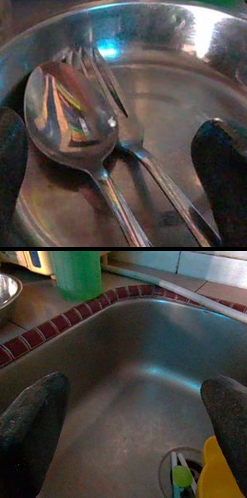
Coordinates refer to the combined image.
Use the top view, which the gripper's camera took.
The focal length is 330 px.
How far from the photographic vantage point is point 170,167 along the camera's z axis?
153 mm

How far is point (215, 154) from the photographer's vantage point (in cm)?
9.5

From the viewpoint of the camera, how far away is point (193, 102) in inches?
7.07

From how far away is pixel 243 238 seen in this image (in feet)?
0.26

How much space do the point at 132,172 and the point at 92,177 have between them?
20 millimetres

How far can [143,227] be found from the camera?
0.13 m

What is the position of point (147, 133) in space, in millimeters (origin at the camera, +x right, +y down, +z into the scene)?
(12, 5, 165)

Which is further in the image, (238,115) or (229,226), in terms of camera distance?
(238,115)

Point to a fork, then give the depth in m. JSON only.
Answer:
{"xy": [111, 95], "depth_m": 0.172}

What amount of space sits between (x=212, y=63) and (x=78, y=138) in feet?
0.29

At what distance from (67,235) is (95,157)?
34 millimetres

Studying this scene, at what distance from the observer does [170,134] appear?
0.546ft

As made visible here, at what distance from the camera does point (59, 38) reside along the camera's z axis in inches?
6.88

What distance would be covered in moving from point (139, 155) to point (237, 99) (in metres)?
0.07

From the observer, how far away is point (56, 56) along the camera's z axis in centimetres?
17.6

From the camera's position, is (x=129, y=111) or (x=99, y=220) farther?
(x=129, y=111)

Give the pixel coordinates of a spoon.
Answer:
(69,117)

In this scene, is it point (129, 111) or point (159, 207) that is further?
point (129, 111)

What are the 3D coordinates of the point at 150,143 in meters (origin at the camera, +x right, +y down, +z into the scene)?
(0.012, 0.010, 0.161)
